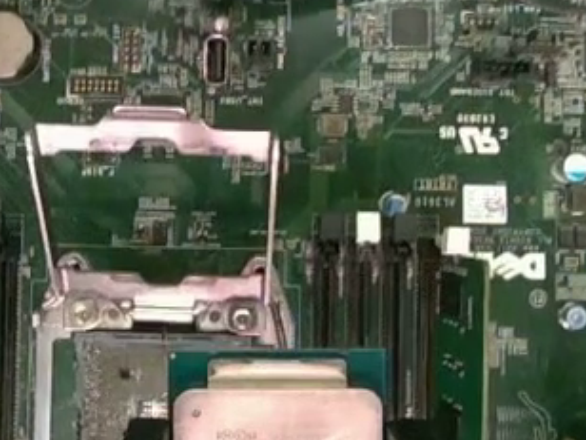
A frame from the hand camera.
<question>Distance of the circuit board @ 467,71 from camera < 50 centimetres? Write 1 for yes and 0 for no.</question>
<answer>1</answer>
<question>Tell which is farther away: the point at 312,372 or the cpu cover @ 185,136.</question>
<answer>The cpu cover @ 185,136</answer>
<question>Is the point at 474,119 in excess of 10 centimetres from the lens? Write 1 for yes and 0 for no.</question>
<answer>1</answer>
